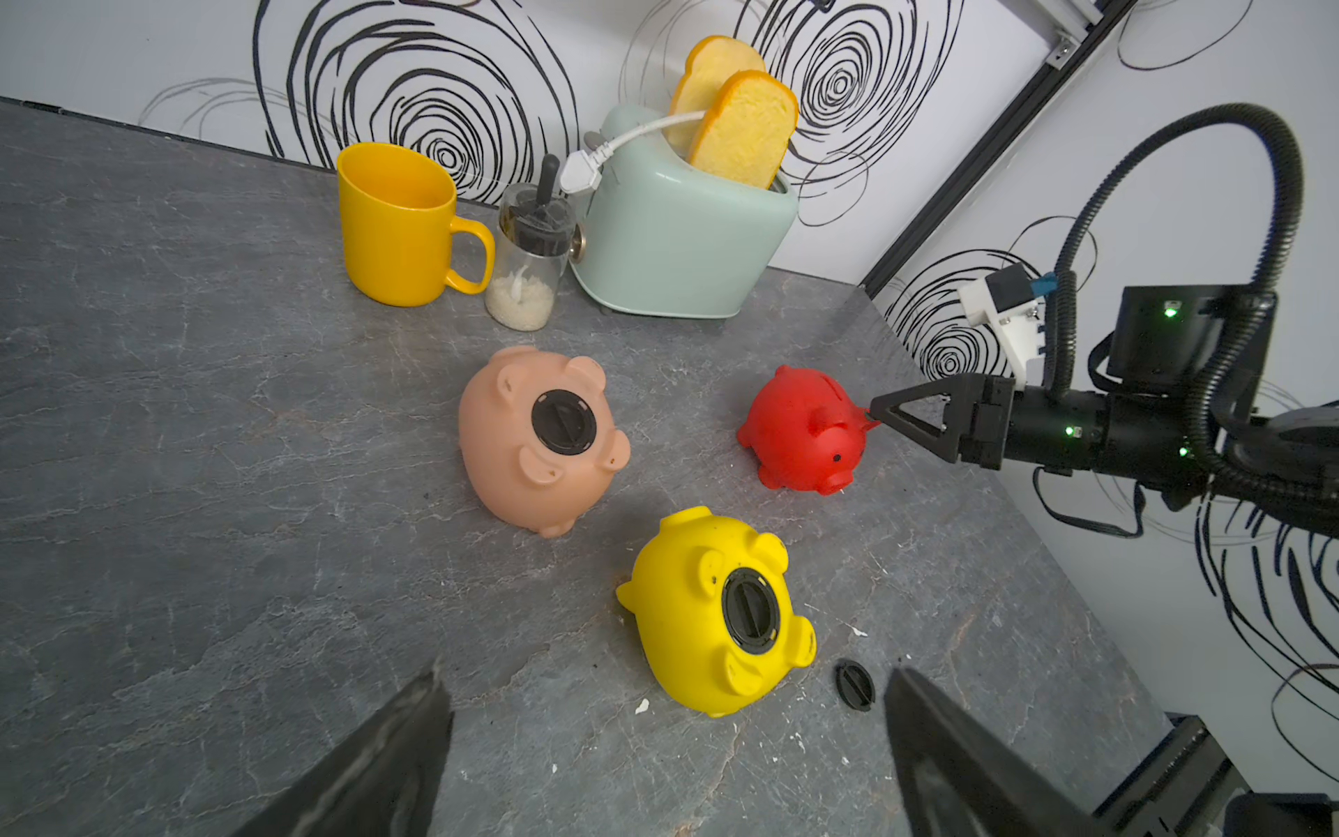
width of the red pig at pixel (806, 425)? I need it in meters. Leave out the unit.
0.111
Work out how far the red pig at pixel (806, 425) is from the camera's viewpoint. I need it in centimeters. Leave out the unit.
43.2
